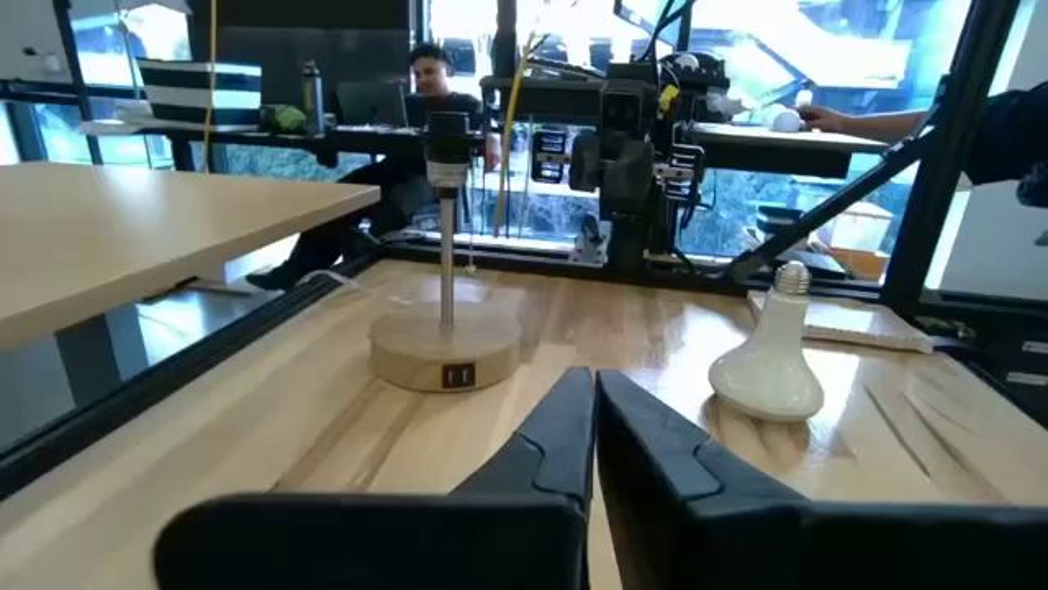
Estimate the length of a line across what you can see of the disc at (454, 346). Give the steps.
Actual span: about 12.8 cm
Endpoints: (372, 346), (518, 346)
Span in the image = 518 - 372 = 146 px
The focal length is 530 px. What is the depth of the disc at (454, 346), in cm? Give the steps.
Depth = focal length * actual span / span in the image = 530 * 12.8 / 146 = 46.5 cm
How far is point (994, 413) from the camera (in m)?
0.455
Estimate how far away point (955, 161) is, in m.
0.622
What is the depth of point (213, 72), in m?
2.068
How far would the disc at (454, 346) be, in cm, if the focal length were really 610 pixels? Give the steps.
Depth = focal length * actual span / span in the image = 610 * 12.8 / 146 = 53.5 cm
